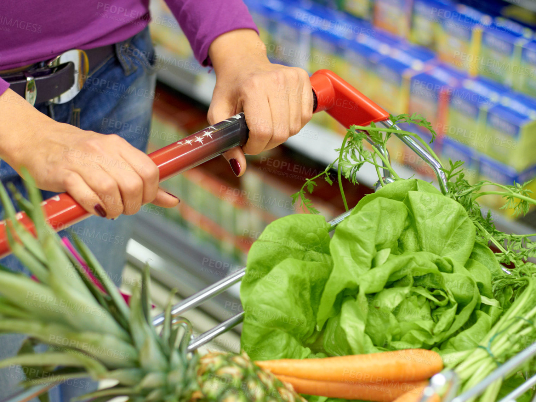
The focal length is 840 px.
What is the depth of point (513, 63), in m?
1.236
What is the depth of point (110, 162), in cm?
72.5
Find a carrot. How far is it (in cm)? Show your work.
Pixel: (361, 366)
Edge pixels: (256, 364), (442, 366)
Apparent size = sqrt((442 - 256)^2 + (366 - 364)^2) = 186 px
True size ≈ 15.8 cm
Depth = focal length * true size / apparent size = 840 * 15.8 / 186 = 71.4 cm
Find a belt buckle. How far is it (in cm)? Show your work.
Pixel: (77, 72)
Edge pixels: (64, 102), (76, 49)
Apparent size = sqrt((76 - 64)^2 + (102 - 49)^2) = 54 px
True size ≈ 6.2 cm
Depth = focal length * true size / apparent size = 840 * 6.2 / 54 = 96.4 cm
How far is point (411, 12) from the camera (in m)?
1.343
